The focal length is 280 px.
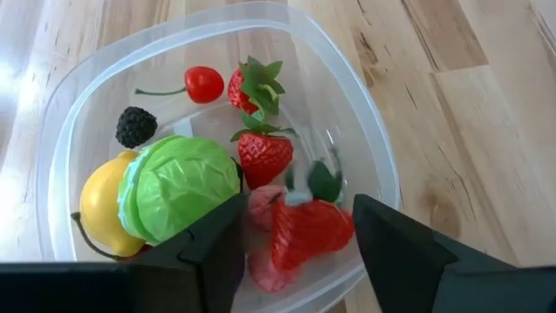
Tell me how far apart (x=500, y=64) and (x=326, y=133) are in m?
0.137

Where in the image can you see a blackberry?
[134,126]

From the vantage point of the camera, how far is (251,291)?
14.8 centimetres

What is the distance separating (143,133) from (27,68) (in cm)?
13.9

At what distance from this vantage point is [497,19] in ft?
0.704

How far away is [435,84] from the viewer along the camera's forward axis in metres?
0.194

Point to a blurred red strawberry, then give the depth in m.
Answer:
[310, 231], 0.125 m

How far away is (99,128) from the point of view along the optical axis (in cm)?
20.5

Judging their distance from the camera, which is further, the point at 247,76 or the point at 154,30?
the point at 154,30

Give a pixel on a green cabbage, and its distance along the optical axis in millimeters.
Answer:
[178, 188], 115 millimeters

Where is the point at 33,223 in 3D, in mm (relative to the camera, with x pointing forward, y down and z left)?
(186, 45, 162)

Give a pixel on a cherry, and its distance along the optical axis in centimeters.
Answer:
[204,83], 18.3 centimeters

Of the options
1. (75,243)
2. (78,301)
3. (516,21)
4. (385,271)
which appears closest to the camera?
(78,301)

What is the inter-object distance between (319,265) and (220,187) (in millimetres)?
73

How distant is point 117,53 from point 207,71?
0.315 feet

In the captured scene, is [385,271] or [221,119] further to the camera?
[221,119]

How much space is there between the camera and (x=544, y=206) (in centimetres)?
16.2

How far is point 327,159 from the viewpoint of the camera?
0.584 feet

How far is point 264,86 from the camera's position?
0.171 metres

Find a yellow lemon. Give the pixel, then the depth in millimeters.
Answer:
(99,209), 138 millimeters

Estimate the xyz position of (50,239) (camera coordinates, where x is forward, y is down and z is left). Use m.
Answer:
(0.182, 0.054, 0.148)

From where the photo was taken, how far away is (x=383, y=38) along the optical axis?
0.211 m
